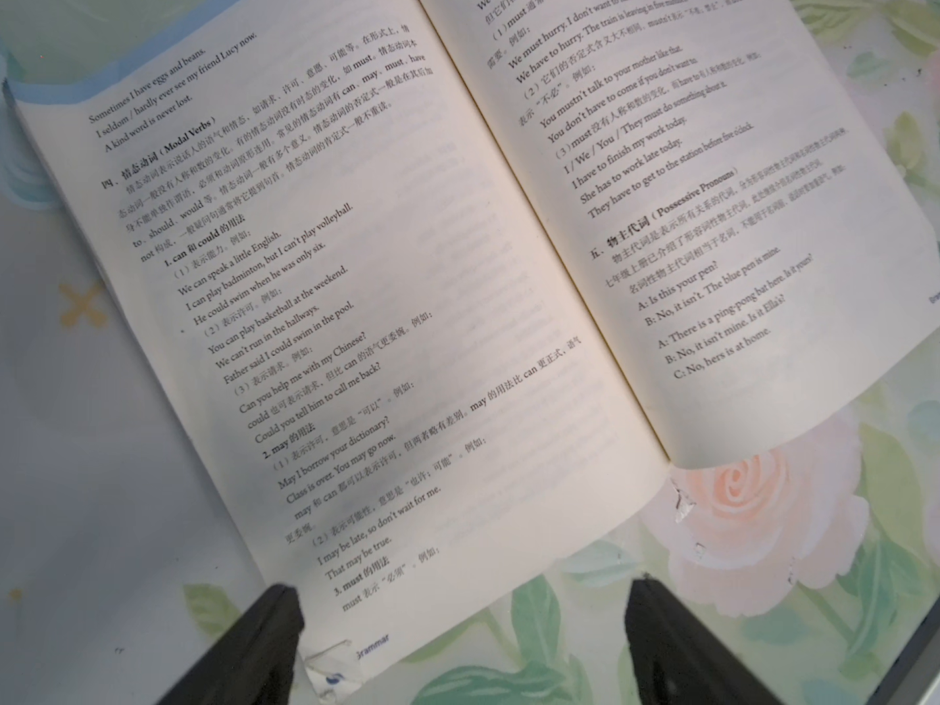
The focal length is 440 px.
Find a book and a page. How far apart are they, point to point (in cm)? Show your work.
Book: pixel (501, 221), depth ~ 19.5 cm
Page: pixel (366, 331), depth ~ 19.0 cm
Gap across the image ~ 7.4 cm
Depth gap = 19.5 - 19.0 = 0.5 cm
Straight-line distance = sqrt(gap across the image**2 + depth gap**2) = sqrt(7.4**2 + 0.5**2) = 7.4 cm
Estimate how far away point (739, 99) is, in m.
0.188
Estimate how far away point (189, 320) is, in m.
0.187
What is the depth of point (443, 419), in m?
0.190
